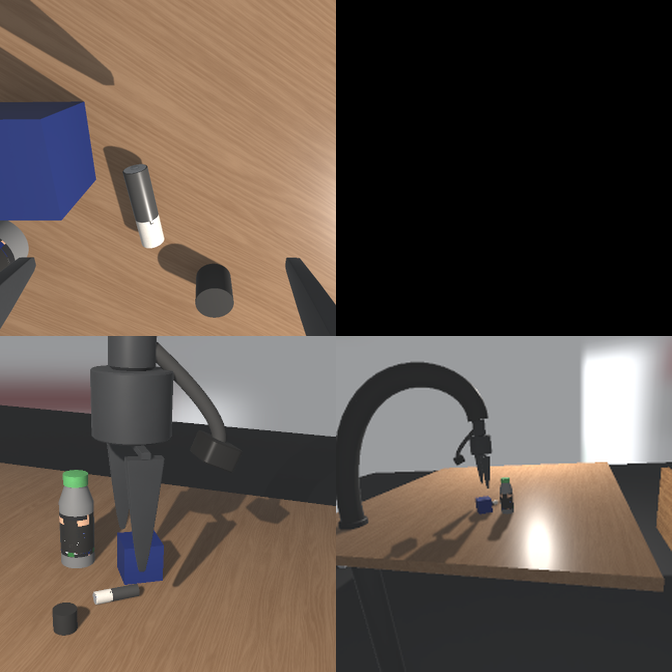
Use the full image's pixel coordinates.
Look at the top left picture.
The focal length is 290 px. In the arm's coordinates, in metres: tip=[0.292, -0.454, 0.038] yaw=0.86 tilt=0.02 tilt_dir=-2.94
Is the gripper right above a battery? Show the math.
Battery: at (143, 205)
Spot straight below the gripper: (176, 183)
Gap right in the picture: about -0.018 m
Gap up in the picture: about -0.007 m
Picture right, in the arm's axes = (cos(yaw), sin(yaw)) = (cos(0.86), sin(0.86)) = (0.652, 0.758)
Picture up, in the arm's axes = (-sin(yaw), cos(yaw)) = (-0.758, 0.652)
Move = gap right * picture right + gap up * picture up = -0.018 * (0.652, 0.758) + (-0.007) * (-0.758, 0.652) = (-0.006, -0.018) m
New position = tip + move = (0.292, -0.454) + (-0.006, -0.018) = (0.286, -0.472) m
Length of the move = sqrt((-0.006)^2 + (-0.018)^2) = 0.019 m
Lined up (within 0.02 m)? 0.019 < 0.02, so yes
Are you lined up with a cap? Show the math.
Cap: at (213, 290)
Spot straight below the gripper: (176, 183)
Gap right in the picture: about 0.024 m
Gap up in the picture: about -0.061 m
Picture right, in the arm's axes = (cos(yaw), sin(yaw)) = (cos(0.86), sin(0.86)) = (0.652, 0.758)
Picture up, in the arm's axes = (-sin(yaw), cos(yaw)) = (-0.758, 0.652)
Move = gap right * picture right + gap up * picture up = 0.024 * (0.652, 0.758) + (-0.061) * (-0.758, 0.652) = (0.062, -0.022) m
New position = tip + move = (0.292, -0.454) + (0.062, -0.022) = (0.354, -0.476) m
Length of the move = sqrt(0.062^2 + (-0.022)^2) = 0.066 m
Lined up (within 0.02 m)? 0.066 >= 0.02, so no
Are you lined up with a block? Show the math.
Block: at (15, 160)
Spot straight below the gripper: (176, 183)
Gap right in the picture: about -0.063 m
Gap up in the picture: about 0.032 m
Picture right, in the arm's axes = (cos(yaw), sin(yaw)) = (cos(0.86), sin(0.86)) = (0.652, 0.758)
Picture up, in the arm's axes = (-sin(yaw), cos(yaw)) = (-0.758, 0.652)
Move = gap right * picture right + gap up * picture up = -0.063 * (0.652, 0.758) + 0.032 * (-0.758, 0.652) = (-0.065, -0.027) m
New position = tip + move = (0.292, -0.454) + (-0.065, -0.027) = (0.227, -0.481) m
Length of the move = sqrt((-0.065)^2 + (-0.027)^2) = 0.070 m
Lined up (within 0.02 m)? 0.070 >= 0.02, so no
